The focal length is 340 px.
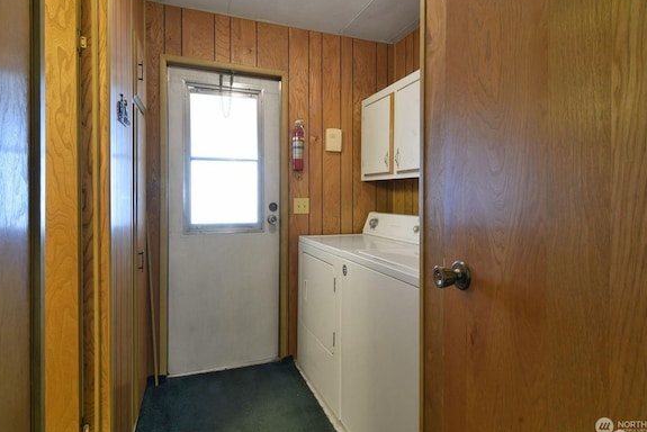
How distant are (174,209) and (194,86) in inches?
33.3

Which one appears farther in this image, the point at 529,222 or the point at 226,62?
the point at 226,62

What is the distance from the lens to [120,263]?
1.41m

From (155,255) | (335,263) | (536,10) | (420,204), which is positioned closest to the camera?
(536,10)

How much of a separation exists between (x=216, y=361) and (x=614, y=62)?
8.45 ft

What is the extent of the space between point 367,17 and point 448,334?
2189 millimetres

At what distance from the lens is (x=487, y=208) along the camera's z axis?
75cm

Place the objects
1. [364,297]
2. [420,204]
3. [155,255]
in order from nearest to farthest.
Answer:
[420,204] < [364,297] < [155,255]

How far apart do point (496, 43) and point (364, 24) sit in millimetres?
1948

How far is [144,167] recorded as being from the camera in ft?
6.78

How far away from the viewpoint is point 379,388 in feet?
4.77

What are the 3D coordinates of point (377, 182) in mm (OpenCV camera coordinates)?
(432, -267, 2726)

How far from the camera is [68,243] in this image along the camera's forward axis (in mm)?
1093

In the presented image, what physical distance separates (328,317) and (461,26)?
1603 mm

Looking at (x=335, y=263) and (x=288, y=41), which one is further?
(x=288, y=41)

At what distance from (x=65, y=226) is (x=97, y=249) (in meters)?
0.11

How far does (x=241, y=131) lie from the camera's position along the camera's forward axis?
7.94ft

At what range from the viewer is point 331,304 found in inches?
76.5

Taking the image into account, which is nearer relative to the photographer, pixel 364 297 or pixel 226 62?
pixel 364 297

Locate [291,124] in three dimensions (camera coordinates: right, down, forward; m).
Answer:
(-0.23, -0.67, 2.47)

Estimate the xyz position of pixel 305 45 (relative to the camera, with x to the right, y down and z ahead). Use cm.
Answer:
(-13, -126, 249)

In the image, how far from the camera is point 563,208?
59 centimetres

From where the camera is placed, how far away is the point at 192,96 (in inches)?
90.6
